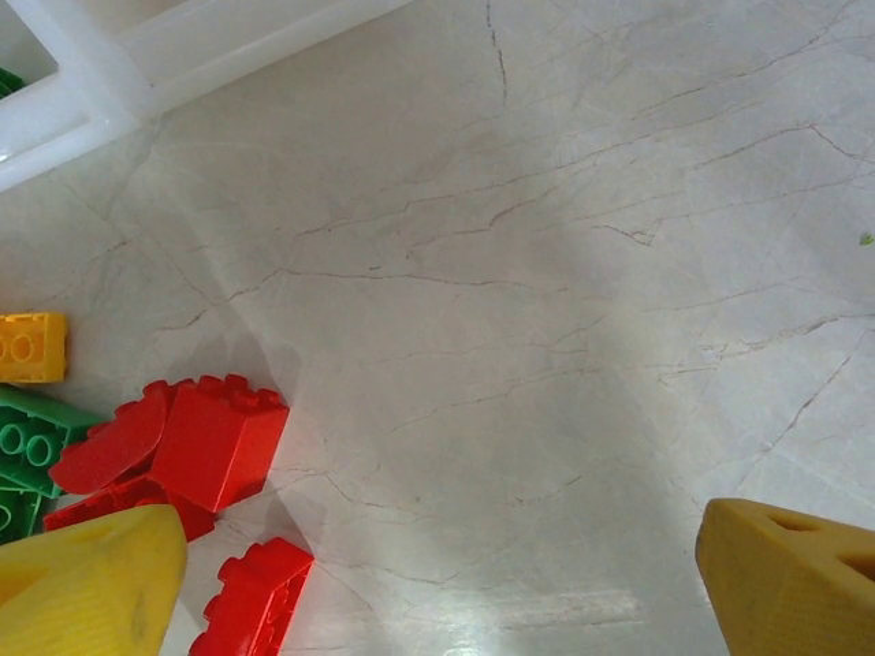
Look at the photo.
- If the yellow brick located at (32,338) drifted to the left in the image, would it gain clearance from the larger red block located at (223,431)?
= yes
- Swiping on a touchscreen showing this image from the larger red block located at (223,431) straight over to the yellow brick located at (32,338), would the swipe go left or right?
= left
